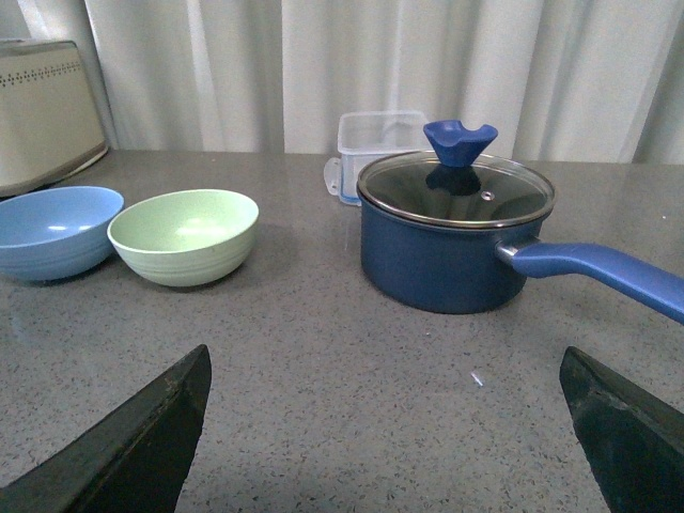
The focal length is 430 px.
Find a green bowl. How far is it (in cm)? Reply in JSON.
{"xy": [186, 237], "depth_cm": 45.1}
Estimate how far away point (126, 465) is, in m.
0.068
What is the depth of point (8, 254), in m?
0.354
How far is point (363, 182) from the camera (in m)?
0.374
